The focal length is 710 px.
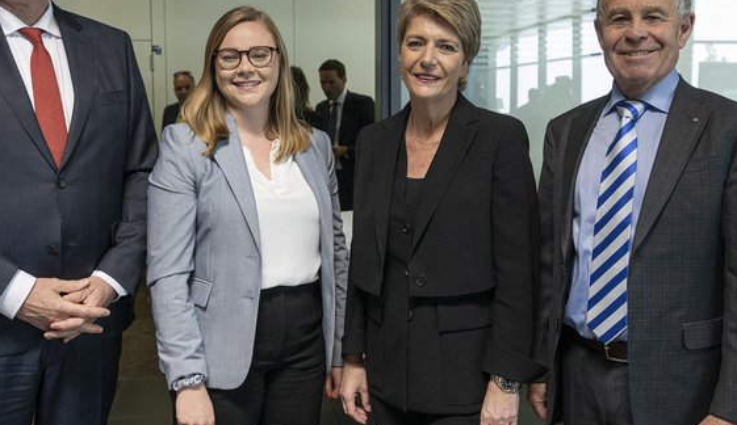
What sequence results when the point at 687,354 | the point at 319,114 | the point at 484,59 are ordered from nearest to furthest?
1. the point at 687,354
2. the point at 484,59
3. the point at 319,114

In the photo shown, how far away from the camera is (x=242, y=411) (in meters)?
1.88

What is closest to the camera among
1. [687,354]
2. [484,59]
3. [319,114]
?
[687,354]

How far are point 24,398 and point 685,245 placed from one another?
1643mm

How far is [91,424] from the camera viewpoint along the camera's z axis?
1913mm

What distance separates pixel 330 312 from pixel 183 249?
442 mm

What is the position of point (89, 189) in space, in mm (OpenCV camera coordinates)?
(-712, -59, 1788)

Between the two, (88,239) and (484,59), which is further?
(484,59)

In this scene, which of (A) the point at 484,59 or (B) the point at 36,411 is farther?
(A) the point at 484,59

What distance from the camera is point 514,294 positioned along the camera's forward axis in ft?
5.60

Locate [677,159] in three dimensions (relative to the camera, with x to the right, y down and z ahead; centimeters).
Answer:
(70, -12, 165)

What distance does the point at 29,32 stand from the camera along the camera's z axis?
1779 mm

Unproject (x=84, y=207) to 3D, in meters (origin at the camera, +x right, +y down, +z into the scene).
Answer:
(-0.72, -0.01, 1.78)

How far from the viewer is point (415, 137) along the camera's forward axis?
6.13 feet

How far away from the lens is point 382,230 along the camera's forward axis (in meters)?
1.79

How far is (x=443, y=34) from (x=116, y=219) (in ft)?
3.24

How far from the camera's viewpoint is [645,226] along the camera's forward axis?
1.65 meters

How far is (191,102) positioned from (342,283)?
0.66 meters

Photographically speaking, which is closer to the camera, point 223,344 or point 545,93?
point 223,344

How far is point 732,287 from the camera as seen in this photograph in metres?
1.63

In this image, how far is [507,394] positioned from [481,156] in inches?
22.4

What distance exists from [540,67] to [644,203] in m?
2.25

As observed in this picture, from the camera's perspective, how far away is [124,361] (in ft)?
15.5
